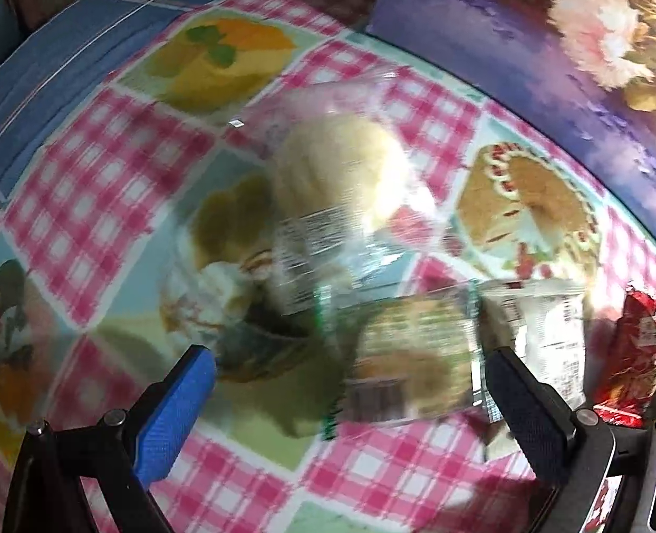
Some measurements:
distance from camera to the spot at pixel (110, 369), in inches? About 4.8 in.
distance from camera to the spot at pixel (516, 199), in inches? About 6.6 in.
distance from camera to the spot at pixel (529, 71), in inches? About 6.4 in.
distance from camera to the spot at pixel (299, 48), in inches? About 7.5 in.
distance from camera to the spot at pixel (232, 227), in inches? About 5.8 in.
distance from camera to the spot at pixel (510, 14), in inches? About 5.5 in.
